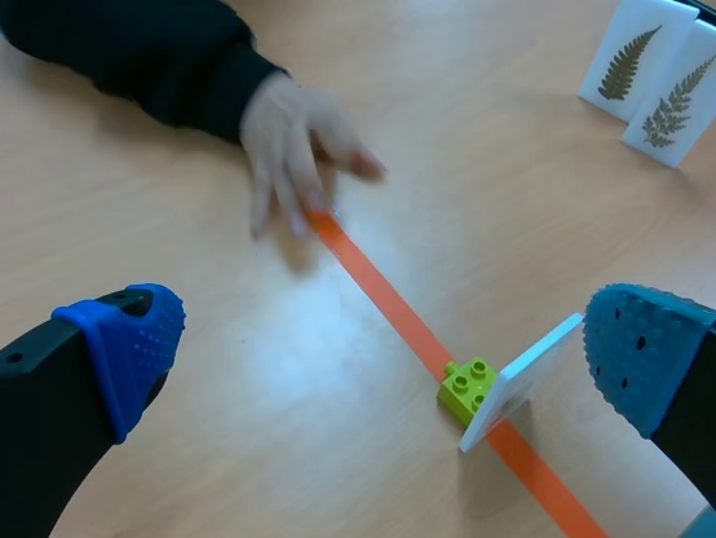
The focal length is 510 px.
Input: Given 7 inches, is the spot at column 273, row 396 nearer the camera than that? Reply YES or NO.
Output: NO
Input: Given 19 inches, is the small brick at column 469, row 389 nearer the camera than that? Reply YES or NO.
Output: YES
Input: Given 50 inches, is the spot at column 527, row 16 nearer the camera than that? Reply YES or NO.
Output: YES
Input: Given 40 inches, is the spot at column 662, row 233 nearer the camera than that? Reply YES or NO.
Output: YES
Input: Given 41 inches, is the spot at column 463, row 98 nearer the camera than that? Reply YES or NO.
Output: YES
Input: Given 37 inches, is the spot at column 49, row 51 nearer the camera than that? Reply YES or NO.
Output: YES
